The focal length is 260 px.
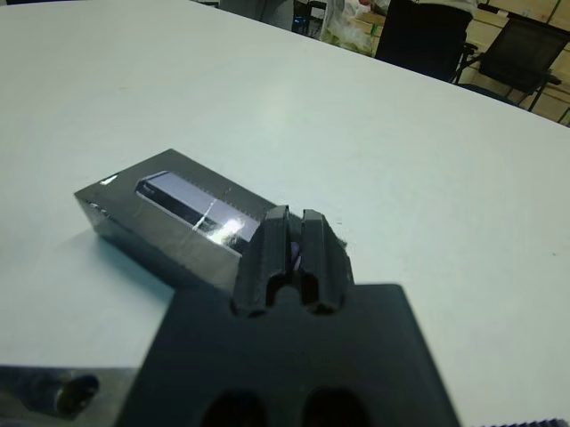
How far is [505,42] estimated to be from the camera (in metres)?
1.522

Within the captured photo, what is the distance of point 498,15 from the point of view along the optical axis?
1526 mm

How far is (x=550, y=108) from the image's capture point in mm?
1694

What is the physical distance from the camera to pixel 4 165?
14.1 centimetres

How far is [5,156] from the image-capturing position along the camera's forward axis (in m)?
0.145

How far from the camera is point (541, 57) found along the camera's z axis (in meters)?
1.424

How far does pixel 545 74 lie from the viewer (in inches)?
56.71

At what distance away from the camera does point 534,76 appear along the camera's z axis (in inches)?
57.68
